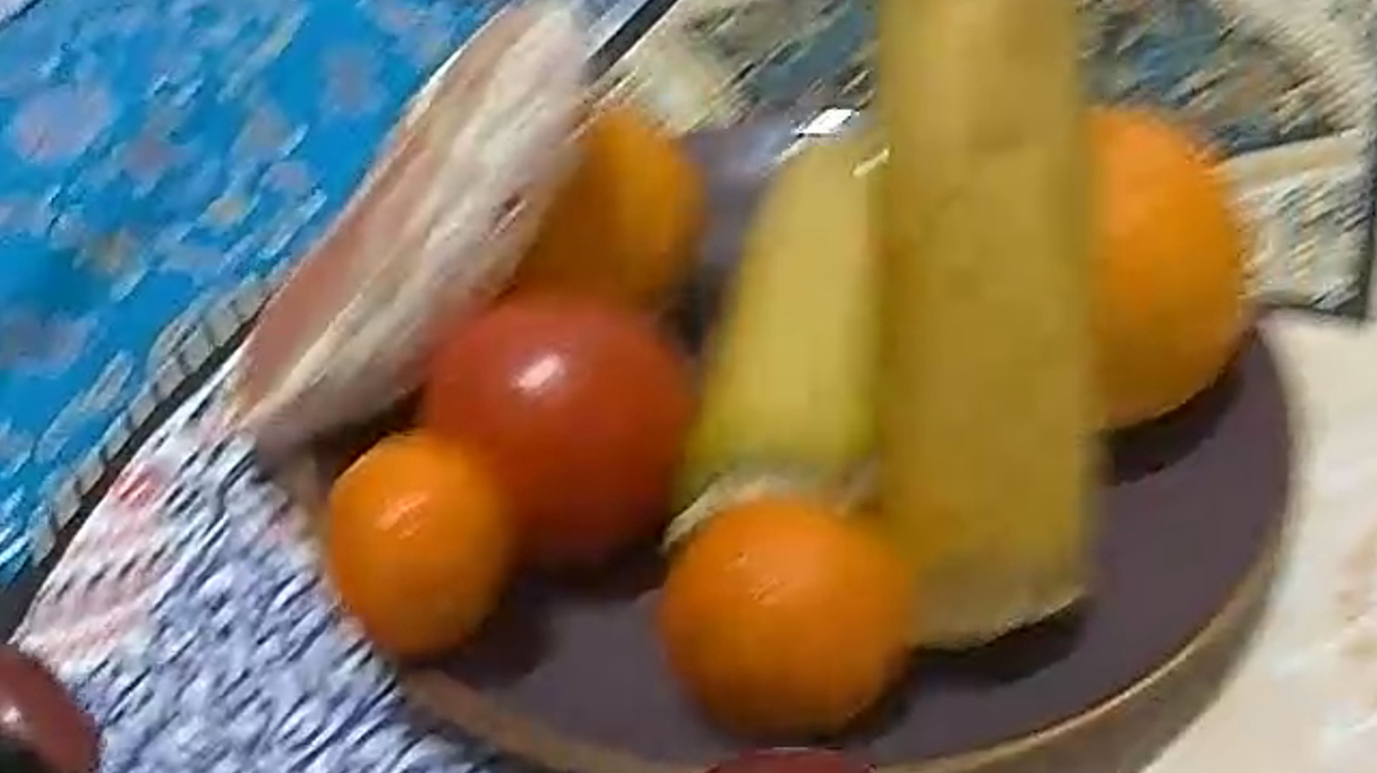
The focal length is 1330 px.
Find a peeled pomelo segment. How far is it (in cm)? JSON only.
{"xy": [469, 168], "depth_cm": 22.5}
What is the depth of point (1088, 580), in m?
0.229
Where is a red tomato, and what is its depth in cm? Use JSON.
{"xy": [563, 391], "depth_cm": 22.1}
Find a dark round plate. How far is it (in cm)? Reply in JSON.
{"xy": [563, 683], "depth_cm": 22.0}
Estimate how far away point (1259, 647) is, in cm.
22.4
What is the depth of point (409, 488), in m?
0.203
